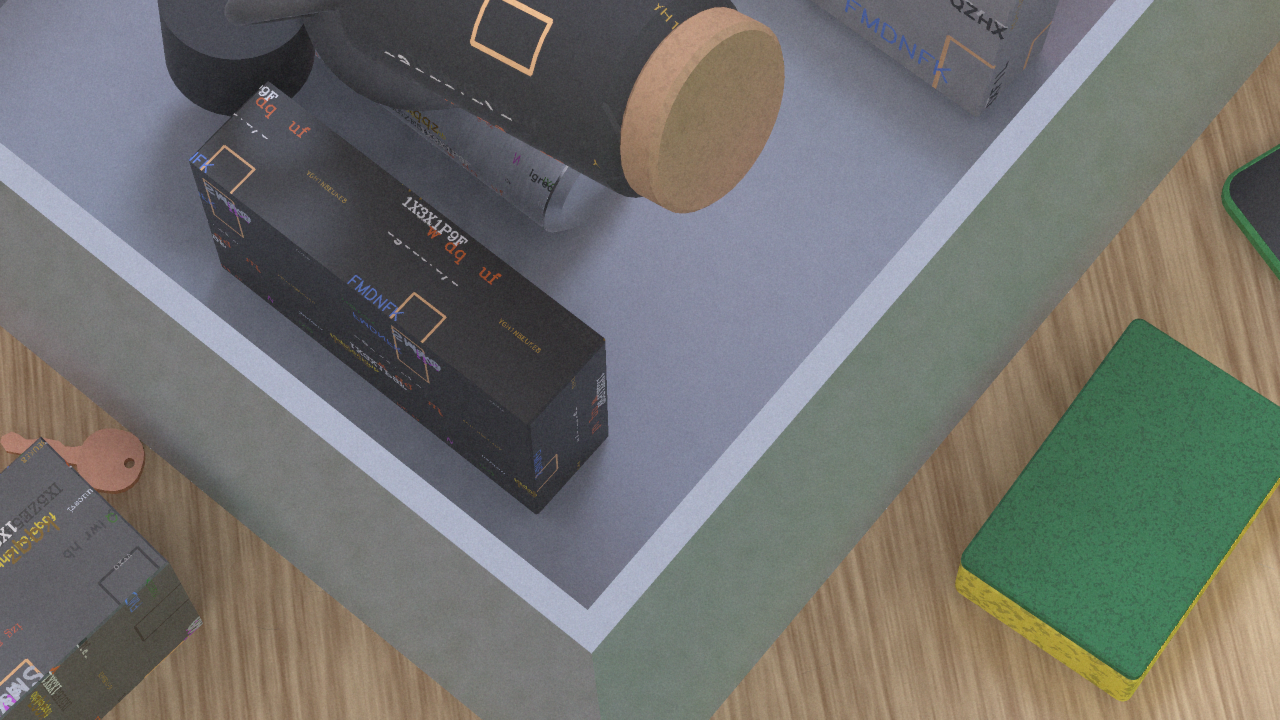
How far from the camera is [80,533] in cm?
100.7

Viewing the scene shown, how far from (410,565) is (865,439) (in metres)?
0.155

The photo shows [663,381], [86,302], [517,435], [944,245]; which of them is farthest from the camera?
[663,381]

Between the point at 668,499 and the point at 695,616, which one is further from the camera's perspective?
the point at 668,499

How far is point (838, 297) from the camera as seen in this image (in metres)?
1.107

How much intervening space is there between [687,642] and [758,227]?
23.1 centimetres

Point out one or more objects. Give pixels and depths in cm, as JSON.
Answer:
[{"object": "jar", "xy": [597, 82], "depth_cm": 87.9}, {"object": "key", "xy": [95, 457], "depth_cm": 109.0}]

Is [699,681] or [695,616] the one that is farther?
[699,681]

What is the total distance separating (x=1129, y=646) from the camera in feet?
3.353

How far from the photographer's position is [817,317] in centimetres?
110.4

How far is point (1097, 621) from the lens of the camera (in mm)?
1026

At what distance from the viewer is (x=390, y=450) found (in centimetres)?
108.9

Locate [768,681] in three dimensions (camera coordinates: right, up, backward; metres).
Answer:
(0.045, -0.113, -1.057)

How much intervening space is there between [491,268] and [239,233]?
0.102m

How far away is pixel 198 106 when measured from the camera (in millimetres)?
1143

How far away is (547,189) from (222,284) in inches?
5.19

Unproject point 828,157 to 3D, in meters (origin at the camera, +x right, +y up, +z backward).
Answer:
(0.071, 0.076, -1.128)

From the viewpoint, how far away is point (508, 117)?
2.990ft
